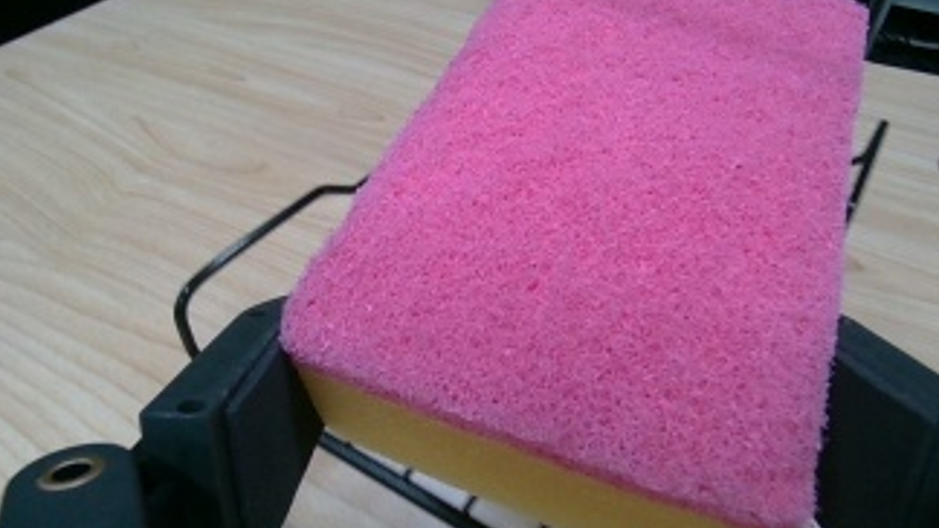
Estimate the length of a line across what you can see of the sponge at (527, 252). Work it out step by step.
Physical span: about 6.7 cm
Edges: (339, 229), (840, 292)
Span in the image = sqrt((840 - 339)^2 + (292 - 229)^2) = 505 px
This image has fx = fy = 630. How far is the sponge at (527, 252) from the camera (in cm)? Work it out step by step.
Distance from the camera = focal length * physical span / span in the image = 630 * 6.7 / 505 = 8.4 cm
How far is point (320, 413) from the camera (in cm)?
8.9
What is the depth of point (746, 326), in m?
0.078
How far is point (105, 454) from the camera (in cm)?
6.6
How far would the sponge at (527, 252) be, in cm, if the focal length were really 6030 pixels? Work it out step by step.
Distance from the camera = focal length * physical span / span in the image = 6030 * 6.7 / 505 = 80.0 cm
